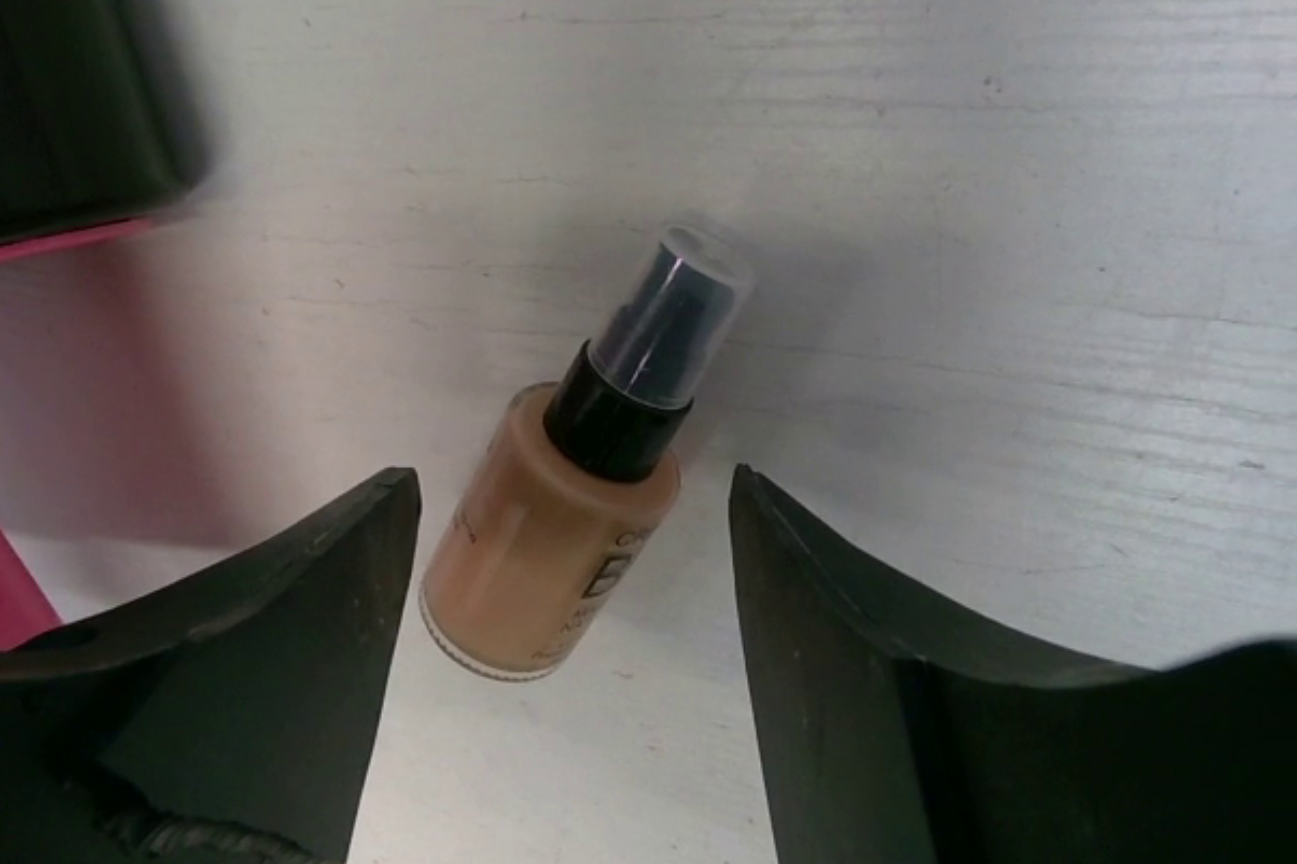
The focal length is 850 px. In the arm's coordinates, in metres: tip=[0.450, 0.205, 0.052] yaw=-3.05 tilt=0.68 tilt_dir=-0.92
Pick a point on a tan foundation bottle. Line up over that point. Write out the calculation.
Tan foundation bottle: at (572, 492)
Where the gripper would land: (572, 492)
Offset right in the image ≈ 0.001 m
Offset up in the image ≈ 0.001 m
Image right, in the arm's axes = (cos(yaw), sin(yaw)) = (cos(-3.05), sin(-3.05)) = (-0.996, -0.091)
Image up, in the arm's axes = (-sin(yaw), cos(yaw)) = (0.091, -0.996)
Move = offset right * image right + offset up * image up = 0.001 * (-0.996, -0.091) + 0.001 * (0.091, -0.996) = (-0.001, -0.001) m
Target = tip + move = (0.450, 0.205) + (-0.001, -0.001) = (0.449, 0.204) m
Distance to move = sqrt((-0.001)^2 + (-0.001)^2) = 0.001 m
Already lined up (within 0.02 m)? 0.001 < 0.02, so yes
